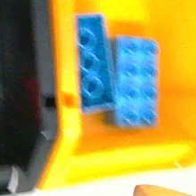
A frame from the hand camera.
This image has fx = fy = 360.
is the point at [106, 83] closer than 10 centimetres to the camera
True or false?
false
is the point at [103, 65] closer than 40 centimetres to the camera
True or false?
true
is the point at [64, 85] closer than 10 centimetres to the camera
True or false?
false
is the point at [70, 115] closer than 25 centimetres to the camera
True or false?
true
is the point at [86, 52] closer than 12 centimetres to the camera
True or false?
false
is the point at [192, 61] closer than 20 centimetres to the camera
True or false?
false
